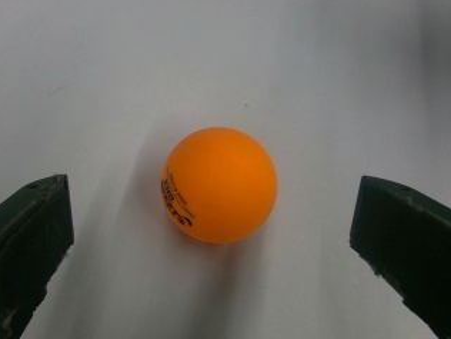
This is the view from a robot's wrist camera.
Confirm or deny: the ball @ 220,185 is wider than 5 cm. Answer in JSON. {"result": false}
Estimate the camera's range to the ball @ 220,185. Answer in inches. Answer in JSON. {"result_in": 3.8}
